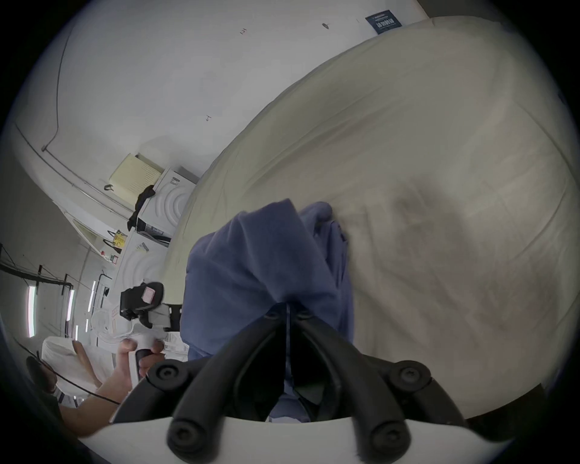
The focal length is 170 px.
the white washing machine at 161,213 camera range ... 42.9in
